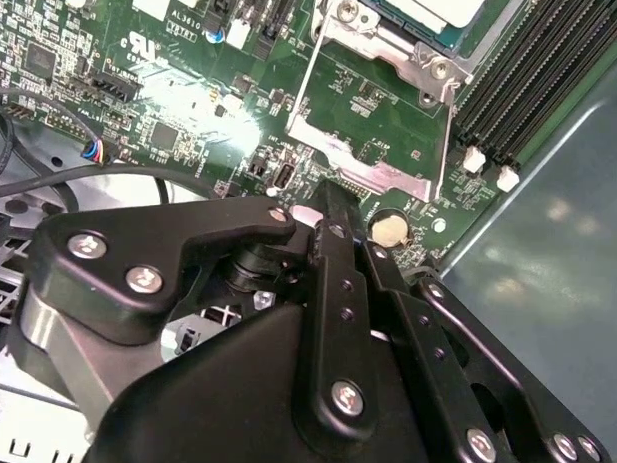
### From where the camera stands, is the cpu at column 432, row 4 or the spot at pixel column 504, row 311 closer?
the cpu at column 432, row 4

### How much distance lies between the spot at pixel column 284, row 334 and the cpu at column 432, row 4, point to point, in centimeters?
14 cm

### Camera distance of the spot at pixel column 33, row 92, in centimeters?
18 cm

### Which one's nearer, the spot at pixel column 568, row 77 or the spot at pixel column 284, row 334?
the spot at pixel column 284, row 334

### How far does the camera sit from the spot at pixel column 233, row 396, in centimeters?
6 cm

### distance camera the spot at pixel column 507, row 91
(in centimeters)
18 cm

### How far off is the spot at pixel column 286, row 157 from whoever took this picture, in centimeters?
20 cm

